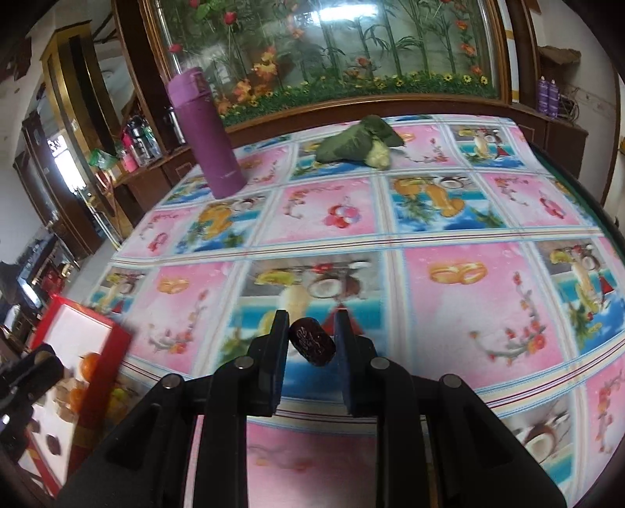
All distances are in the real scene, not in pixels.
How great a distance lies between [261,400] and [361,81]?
129.7cm

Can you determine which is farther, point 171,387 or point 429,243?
point 429,243

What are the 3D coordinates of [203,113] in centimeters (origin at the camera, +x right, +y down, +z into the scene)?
(-15.7, -21.4, 28.5)

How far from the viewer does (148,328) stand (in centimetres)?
20.8

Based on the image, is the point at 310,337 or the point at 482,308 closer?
the point at 310,337

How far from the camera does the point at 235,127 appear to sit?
1.12m

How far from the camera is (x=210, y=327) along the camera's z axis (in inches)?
7.61

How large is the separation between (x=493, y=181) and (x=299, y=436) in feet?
1.19

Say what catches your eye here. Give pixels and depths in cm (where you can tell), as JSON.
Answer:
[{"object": "orange fruits", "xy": [86, 367]}, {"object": "dark date", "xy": [312, 345], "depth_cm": 11.6}]

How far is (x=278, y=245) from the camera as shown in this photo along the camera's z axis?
250 mm

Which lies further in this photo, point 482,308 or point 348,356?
point 482,308

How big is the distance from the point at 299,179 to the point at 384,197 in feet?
0.47

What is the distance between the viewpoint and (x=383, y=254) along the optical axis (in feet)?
0.68

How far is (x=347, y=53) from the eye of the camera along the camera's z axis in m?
0.85

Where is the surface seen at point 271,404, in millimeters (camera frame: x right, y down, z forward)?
(-12, 48, 67)

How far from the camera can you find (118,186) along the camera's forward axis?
1479 mm

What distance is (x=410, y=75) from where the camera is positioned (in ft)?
2.83

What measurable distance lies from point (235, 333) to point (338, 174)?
26.5 cm
